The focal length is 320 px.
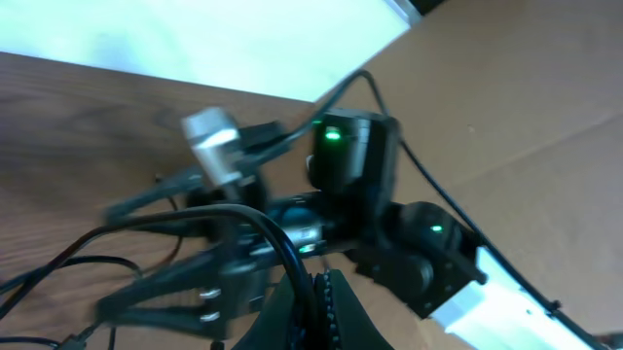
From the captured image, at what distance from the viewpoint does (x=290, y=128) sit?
0.846m

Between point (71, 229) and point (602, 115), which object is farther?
point (602, 115)

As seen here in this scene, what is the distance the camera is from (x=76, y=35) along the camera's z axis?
426mm

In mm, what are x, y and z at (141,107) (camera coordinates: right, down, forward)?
(-286, -113, 523)

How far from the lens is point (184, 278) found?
17.6 cm

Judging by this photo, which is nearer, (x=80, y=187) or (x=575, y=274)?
(x=80, y=187)

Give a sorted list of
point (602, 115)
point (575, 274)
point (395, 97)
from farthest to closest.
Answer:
point (395, 97) → point (575, 274) → point (602, 115)

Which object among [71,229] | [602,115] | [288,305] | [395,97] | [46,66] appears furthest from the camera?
[395,97]

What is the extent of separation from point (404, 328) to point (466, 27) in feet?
2.531

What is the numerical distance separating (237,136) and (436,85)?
2.386 feet

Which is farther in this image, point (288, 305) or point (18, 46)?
point (18, 46)

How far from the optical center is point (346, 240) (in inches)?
9.85

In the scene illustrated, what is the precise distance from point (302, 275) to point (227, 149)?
12.4 centimetres

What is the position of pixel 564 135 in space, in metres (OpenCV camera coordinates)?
(0.526, -0.084, 0.658)

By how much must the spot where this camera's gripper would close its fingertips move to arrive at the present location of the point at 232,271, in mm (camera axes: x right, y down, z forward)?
(-45, 21, 84)

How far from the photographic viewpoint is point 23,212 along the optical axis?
0.348 m

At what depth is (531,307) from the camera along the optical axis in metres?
0.230

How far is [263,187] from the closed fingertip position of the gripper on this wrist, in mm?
129

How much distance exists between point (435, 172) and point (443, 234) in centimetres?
63.4

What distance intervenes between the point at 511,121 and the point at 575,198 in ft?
0.683

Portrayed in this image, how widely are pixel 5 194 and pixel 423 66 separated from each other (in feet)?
2.719

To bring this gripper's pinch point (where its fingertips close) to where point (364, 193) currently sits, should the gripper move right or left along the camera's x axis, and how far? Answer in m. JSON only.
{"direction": "right", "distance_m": 0.039}

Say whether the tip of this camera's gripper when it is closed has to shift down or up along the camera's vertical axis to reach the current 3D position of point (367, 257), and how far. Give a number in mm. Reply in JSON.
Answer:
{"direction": "down", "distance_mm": 27}

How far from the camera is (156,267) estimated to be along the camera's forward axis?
0.429 metres

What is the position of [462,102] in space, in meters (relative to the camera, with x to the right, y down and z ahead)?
(0.360, -0.176, 0.761)

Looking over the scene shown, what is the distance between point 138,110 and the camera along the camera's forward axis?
1.693 feet

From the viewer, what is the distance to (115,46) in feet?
1.546
